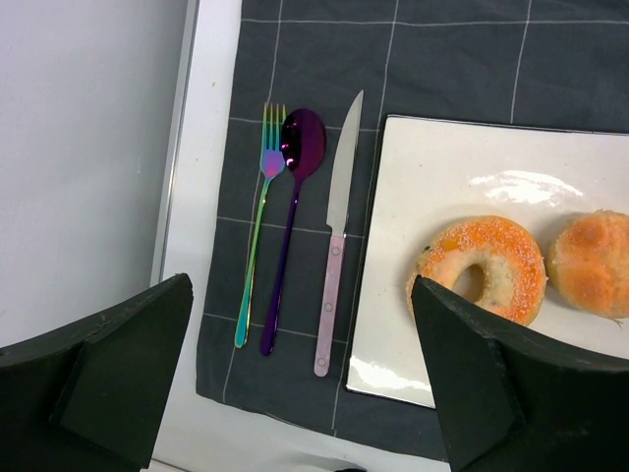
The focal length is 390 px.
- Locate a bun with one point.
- (592,260)
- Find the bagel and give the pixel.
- (484,265)
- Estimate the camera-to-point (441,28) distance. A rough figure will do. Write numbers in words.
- thirty centimetres
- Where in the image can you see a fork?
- (257,217)
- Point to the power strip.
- not visible
